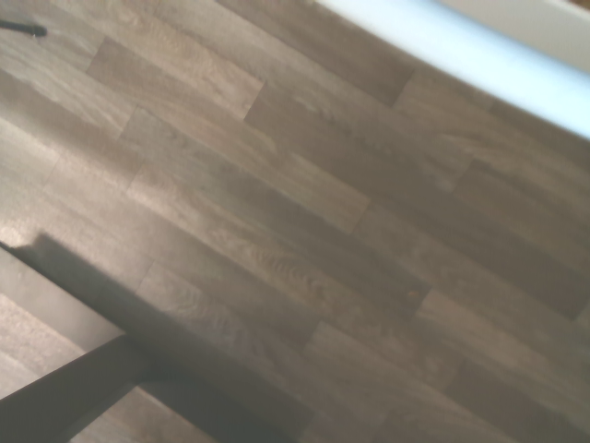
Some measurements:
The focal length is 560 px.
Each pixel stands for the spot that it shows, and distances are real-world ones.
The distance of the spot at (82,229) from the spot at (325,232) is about 42 centimeters.
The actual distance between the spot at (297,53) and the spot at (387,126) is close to 19 centimeters.
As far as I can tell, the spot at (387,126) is 90 centimeters from the camera.
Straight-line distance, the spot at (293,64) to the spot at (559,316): 59 centimeters.
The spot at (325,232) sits 92 centimeters from the camera.
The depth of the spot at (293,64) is 91 centimeters.
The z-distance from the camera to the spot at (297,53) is 90 centimeters.
